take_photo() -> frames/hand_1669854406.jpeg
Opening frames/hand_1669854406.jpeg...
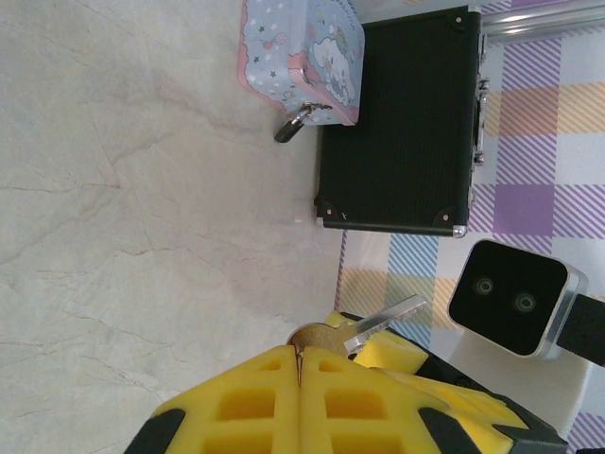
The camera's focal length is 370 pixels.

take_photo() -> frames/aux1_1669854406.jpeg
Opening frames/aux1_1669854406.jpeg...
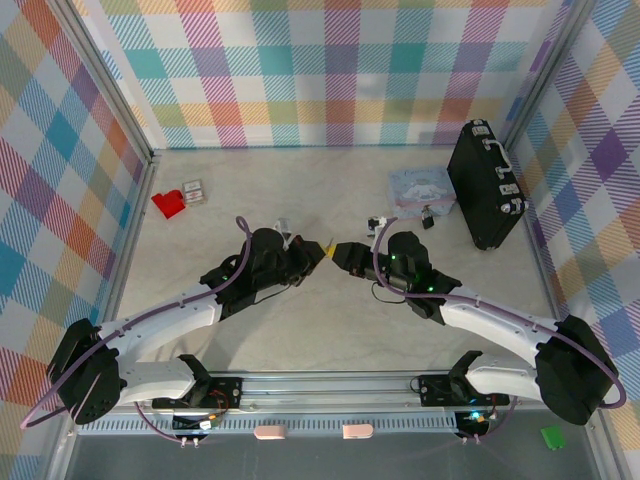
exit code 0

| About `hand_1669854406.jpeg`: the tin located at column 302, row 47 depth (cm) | 34 |
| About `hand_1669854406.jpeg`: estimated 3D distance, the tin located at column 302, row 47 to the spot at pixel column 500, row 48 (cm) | 54 |
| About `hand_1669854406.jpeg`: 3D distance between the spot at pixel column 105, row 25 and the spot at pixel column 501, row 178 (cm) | 64 |
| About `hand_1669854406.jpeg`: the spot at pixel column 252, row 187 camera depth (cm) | 42 |
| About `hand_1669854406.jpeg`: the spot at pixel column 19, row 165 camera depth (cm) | 21 |
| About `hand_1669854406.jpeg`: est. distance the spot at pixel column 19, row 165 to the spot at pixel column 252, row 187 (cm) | 24 |
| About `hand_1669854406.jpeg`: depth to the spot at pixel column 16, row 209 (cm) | 21 |
